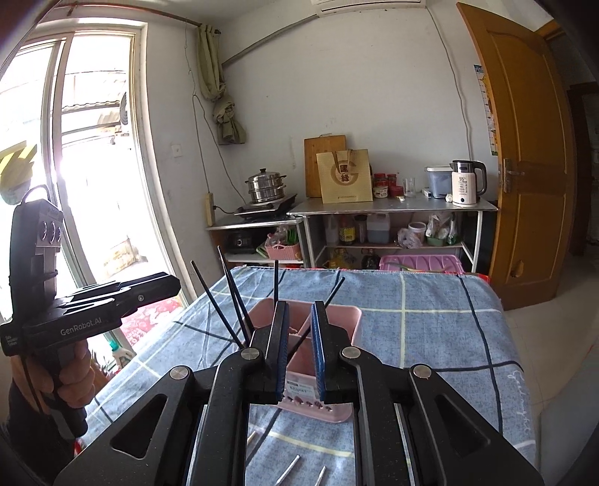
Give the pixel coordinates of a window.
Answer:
[94,150]

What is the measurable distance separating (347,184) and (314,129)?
53.7cm

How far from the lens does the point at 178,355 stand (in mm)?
408

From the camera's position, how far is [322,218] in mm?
1592

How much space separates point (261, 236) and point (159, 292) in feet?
4.80

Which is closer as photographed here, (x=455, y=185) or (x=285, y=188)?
(x=455, y=185)

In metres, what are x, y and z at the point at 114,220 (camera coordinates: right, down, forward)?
(-3.100, -0.514, 2.967)

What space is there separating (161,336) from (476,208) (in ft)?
4.47

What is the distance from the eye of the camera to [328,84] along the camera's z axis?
4.286 feet

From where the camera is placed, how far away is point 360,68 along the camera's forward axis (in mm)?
1173

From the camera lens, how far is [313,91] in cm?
136.5

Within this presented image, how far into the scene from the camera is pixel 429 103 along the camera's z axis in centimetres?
110.7

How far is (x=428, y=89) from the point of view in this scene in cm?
106.2

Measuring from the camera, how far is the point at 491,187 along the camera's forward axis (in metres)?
1.14

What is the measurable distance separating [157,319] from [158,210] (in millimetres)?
994

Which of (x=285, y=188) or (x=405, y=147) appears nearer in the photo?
(x=405, y=147)

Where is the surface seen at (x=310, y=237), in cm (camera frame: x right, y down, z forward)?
(7.2, -8.2, 136.6)
